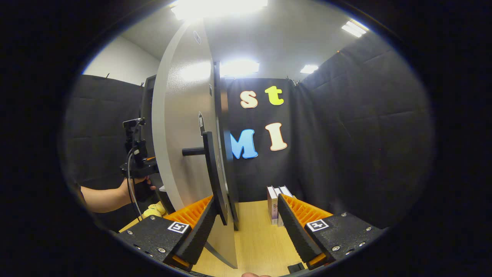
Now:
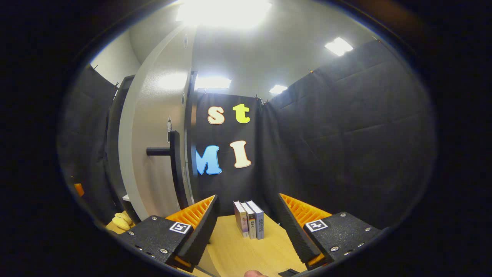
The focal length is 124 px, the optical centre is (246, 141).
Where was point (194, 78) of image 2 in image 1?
[218, 68]
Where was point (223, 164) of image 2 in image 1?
[259, 147]
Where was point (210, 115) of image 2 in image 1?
[242, 100]
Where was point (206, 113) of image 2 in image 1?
[238, 98]
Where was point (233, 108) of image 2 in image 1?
[266, 91]
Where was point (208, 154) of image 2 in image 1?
[244, 138]
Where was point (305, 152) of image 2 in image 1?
[342, 135]
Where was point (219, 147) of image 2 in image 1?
[254, 131]
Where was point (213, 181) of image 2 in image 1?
[250, 165]
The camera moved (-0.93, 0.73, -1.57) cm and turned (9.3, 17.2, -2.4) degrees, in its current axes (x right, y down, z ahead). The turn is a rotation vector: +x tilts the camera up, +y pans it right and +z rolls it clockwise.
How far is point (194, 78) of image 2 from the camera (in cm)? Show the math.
In image 1: (218, 68)
Lens distortion: too large to triangulate
Depth by eye ~ 41.4 cm
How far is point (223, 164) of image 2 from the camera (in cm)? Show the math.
In image 1: (259, 147)
Lens distortion: small
Without the rotation = (259, 147) rotated by (-9.3, -17.2, 2.4) degrees = (220, 168)
Parallax in y = 168 - 164 = 4 px, too small to triangulate
Depth by eye ~ 101.3 cm
